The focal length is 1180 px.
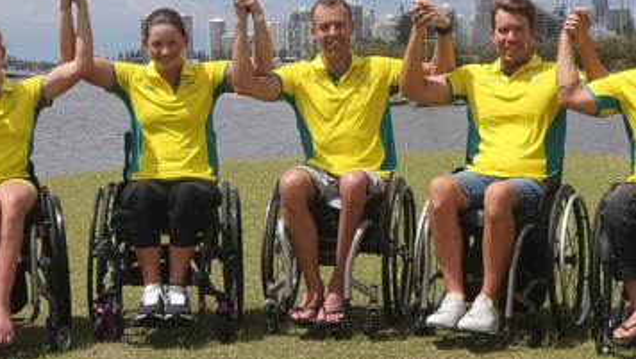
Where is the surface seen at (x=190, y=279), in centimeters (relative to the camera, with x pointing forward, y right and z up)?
(536, -58, -46)

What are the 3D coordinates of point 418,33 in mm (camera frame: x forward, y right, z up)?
(5355, 460, 667)

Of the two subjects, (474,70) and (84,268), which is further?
(84,268)

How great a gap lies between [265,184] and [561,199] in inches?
302

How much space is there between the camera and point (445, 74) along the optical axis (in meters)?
5.59

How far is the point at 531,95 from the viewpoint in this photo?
5.37 m

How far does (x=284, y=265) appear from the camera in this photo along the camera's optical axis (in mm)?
5376

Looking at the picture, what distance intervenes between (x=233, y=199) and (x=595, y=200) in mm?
6052

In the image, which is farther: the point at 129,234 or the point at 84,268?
the point at 84,268

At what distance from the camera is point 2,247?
4980 mm

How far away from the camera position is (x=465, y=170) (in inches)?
213

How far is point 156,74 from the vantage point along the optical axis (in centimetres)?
553

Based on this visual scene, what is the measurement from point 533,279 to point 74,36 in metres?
2.37

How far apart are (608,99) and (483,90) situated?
0.59 m

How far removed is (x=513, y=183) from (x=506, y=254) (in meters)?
0.31

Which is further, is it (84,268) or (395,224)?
(84,268)

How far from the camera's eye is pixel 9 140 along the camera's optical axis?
5294mm

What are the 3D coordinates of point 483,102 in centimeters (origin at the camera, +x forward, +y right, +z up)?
(546, 76, 36)

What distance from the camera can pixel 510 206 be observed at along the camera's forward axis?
5.05 m

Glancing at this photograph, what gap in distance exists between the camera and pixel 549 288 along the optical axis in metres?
5.02

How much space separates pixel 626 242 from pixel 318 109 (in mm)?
1563
